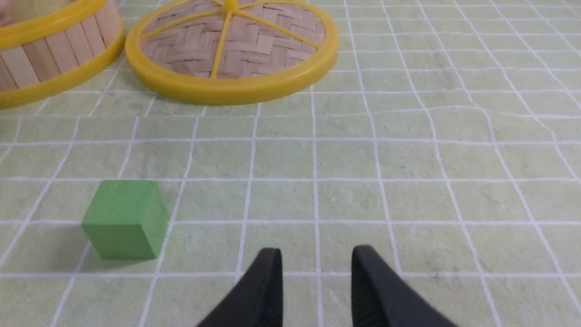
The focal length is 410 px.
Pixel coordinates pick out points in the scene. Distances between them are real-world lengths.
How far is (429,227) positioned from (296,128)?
0.455ft

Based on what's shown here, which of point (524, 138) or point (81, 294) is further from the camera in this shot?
point (524, 138)

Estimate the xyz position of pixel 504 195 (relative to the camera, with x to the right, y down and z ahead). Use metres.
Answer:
(0.148, 0.018, 0.298)

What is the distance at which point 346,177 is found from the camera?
0.311 meters

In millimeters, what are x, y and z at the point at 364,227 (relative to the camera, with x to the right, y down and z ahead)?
(44, 38, 277)

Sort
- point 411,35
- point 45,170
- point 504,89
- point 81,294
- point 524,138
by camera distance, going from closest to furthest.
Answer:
point 81,294 < point 45,170 < point 524,138 < point 504,89 < point 411,35

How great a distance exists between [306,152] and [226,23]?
7.33 inches

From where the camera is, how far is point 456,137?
344mm

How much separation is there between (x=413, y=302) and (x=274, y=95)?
323mm

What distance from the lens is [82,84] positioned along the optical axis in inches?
16.05

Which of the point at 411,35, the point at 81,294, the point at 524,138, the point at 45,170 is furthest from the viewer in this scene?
the point at 411,35

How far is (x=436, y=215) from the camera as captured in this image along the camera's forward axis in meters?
0.285

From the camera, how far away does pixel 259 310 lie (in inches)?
3.23

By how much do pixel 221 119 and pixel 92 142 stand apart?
106mm

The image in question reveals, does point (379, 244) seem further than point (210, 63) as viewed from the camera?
No

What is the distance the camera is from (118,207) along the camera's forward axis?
24.3 centimetres

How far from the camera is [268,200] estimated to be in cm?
29.4

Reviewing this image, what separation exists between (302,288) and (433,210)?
0.111 metres

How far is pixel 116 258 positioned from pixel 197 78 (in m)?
0.190

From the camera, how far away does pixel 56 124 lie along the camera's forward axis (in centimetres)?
35.8

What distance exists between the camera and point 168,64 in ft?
1.304

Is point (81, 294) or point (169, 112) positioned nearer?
point (81, 294)

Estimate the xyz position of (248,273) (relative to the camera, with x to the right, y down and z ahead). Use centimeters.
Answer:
(-1.2, 2.4, 9.8)
